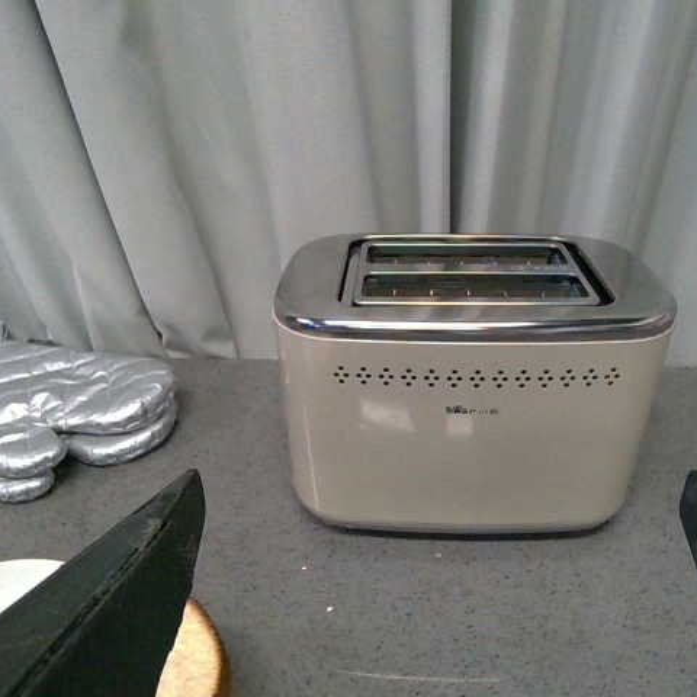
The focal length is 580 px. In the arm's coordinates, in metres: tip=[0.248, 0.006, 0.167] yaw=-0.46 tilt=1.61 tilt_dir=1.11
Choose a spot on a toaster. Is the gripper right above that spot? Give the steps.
Toaster: at (472, 376)
Going straight down, the gripper lands: below the image
Gap right in the image: about 0.038 m
Gap up in the image: about 0.215 m
Image right, in the arm's axes = (cos(yaw), sin(yaw)) = (cos(-0.46), sin(-0.46)) = (0.896, -0.444)
Image up, in the arm's axes = (-sin(yaw), cos(yaw)) = (0.444, 0.896)
Move = gap right * image right + gap up * image up = 0.038 * (0.896, -0.444) + 0.215 * (0.444, 0.896) = (0.130, 0.176) m
Goal = tip + move = (0.248, 0.006) + (0.130, 0.176) = (0.378, 0.182) m
Length of the move = sqrt(0.130^2 + 0.176^2) = 0.219 m
Lined up (within 0.02 m)? 0.219 >= 0.02, so no
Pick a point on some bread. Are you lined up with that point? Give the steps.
Bread: at (195, 671)
Going straight down, the gripper lands: below the image
Gap right in the image: about -0.117 m
Gap up in the image: about 0.114 m
Image right, in the arm's axes = (cos(yaw), sin(yaw)) = (cos(-0.46), sin(-0.46)) = (0.896, -0.444)
Image up, in the arm's axes = (-sin(yaw), cos(yaw)) = (0.444, 0.896)
Move = gap right * image right + gap up * image up = -0.117 * (0.896, -0.444) + 0.114 * (0.444, 0.896) = (-0.054, 0.154) m
Goal = tip + move = (0.248, 0.006) + (-0.054, 0.154) = (0.194, 0.160) m
Length of the move = sqrt((-0.054)^2 + 0.154^2) = 0.163 m
Lined up (within 0.02 m)? 0.163 >= 0.02, so no
